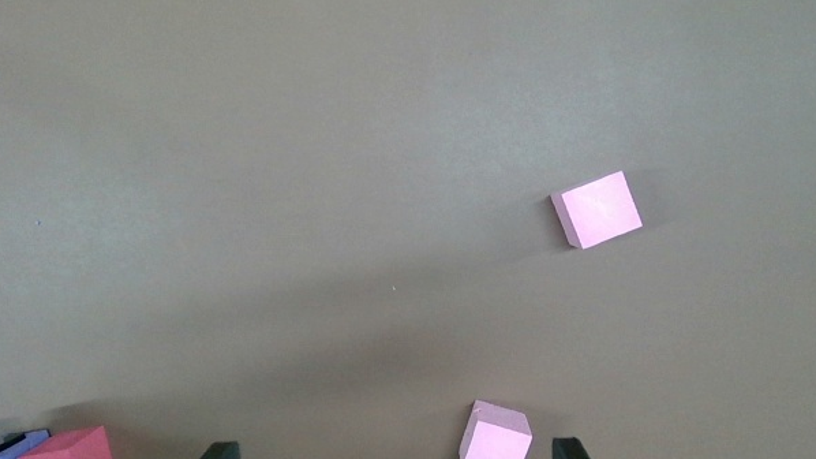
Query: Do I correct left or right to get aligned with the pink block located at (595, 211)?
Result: right
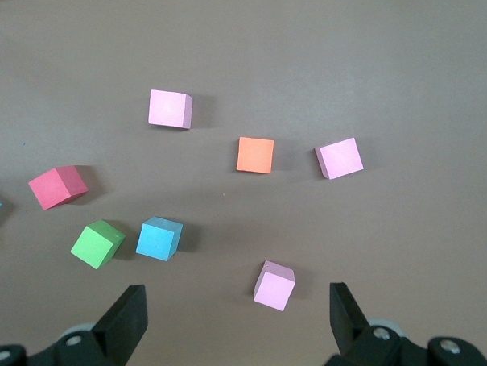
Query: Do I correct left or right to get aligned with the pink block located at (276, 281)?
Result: right
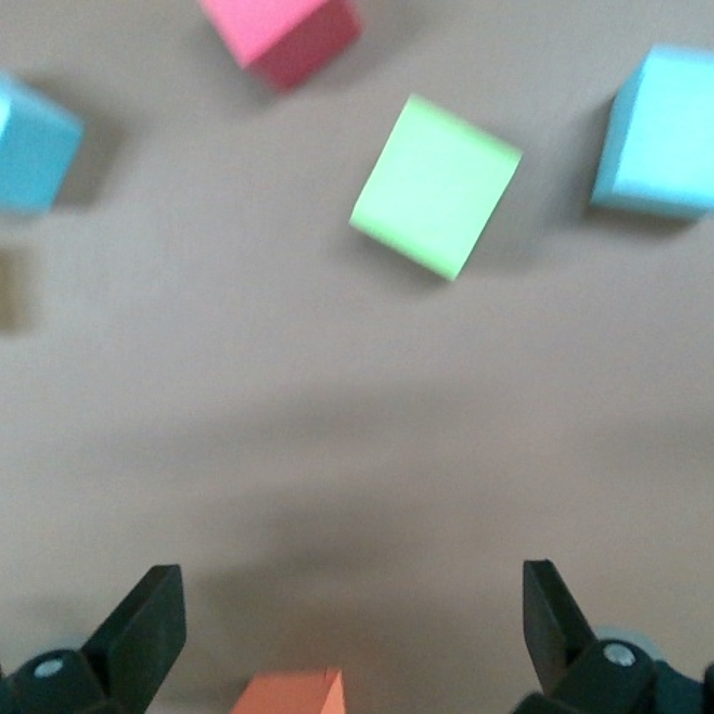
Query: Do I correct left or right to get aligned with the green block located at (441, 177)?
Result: right
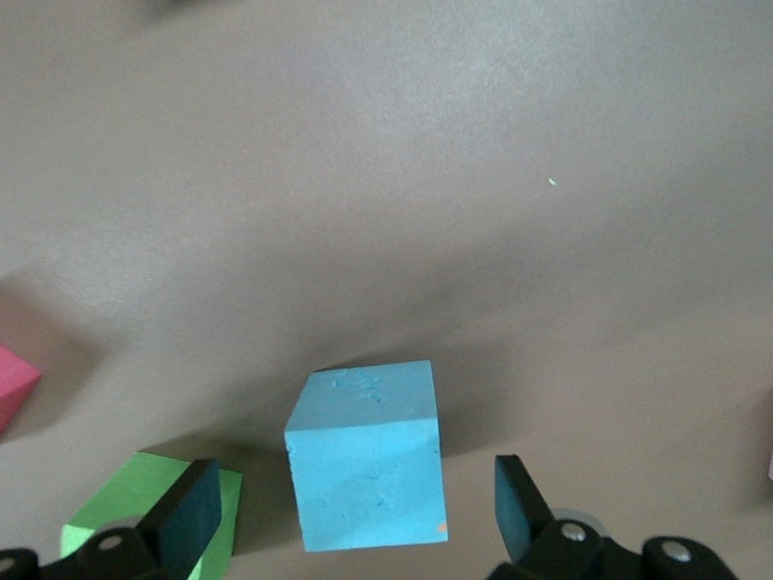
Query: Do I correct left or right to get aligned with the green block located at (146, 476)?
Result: left
